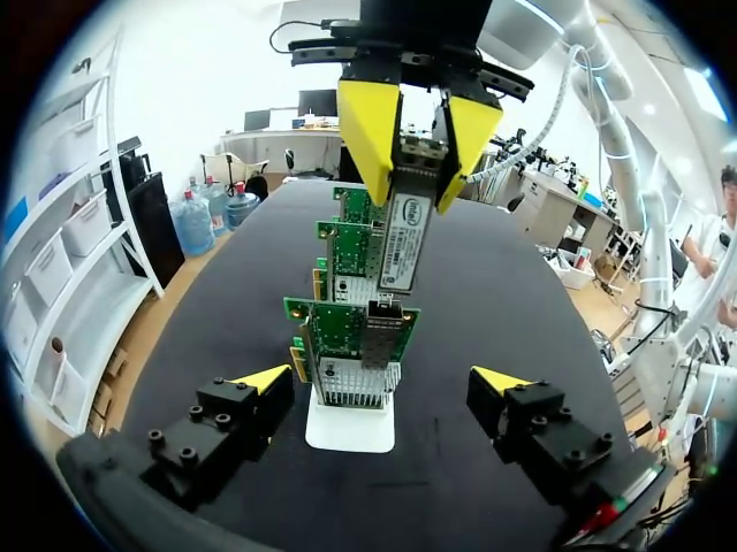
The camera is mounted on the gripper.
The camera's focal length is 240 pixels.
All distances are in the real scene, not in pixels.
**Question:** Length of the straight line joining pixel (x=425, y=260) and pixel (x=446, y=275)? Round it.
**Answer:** Around 0.05 m.

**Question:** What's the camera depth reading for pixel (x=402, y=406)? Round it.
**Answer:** 0.22 m.

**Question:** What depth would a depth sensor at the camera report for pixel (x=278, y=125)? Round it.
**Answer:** Close to 2.12 m.

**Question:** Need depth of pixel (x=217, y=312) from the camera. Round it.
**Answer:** Roughly 0.26 m.

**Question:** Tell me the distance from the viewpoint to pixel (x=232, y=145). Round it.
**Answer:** Around 2.13 m.

